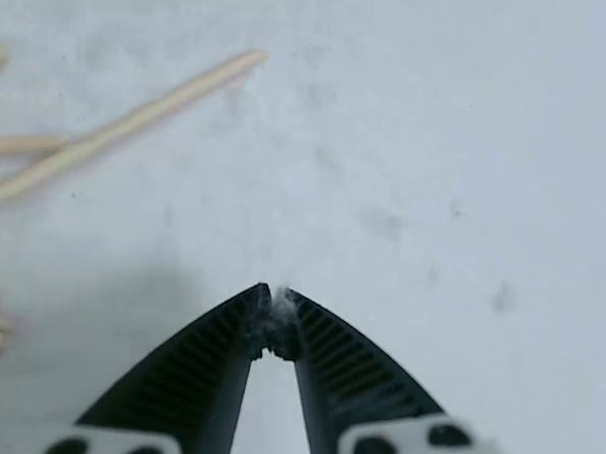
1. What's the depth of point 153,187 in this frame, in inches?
5.4
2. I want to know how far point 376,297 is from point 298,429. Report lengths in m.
0.048
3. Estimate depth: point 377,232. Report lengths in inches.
6.3
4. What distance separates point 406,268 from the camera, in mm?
162
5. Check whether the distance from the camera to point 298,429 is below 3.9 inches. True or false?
False.
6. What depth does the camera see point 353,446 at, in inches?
3.0
